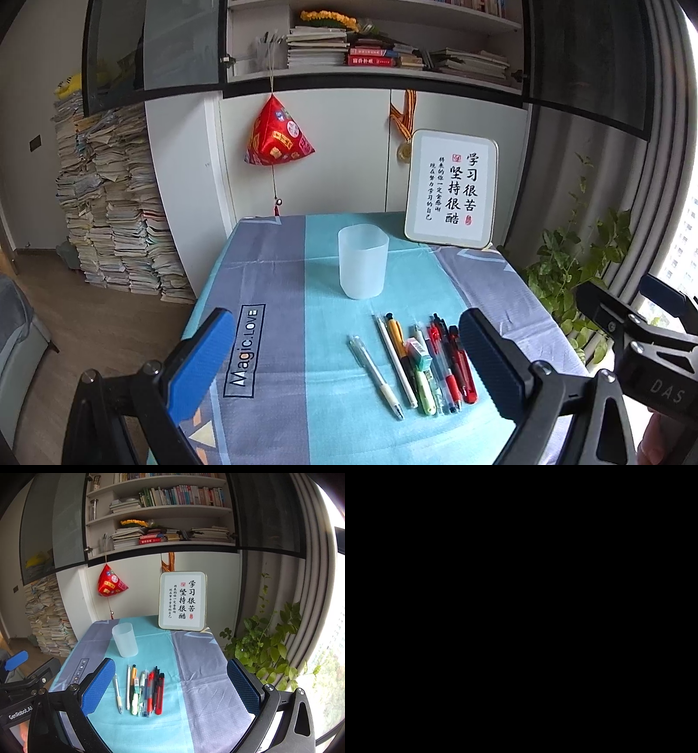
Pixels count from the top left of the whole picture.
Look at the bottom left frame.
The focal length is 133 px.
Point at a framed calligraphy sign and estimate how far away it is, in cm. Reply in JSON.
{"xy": [182, 601], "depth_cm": 52.9}
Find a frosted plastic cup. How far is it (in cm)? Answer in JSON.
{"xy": [125, 640], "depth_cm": 38.6}
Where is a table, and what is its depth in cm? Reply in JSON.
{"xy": [205, 678], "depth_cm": 32.4}
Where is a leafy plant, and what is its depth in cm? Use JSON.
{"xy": [265, 645], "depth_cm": 51.2}
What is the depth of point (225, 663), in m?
0.361
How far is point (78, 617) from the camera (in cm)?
81.8
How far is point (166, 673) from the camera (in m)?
0.352
